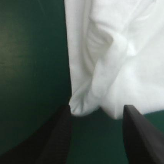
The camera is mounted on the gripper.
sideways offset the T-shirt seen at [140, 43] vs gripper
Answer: 3.0 cm right
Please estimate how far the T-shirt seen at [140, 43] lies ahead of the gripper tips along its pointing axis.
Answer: 3.3 cm
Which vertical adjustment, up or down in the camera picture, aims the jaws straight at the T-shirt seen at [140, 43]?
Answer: up
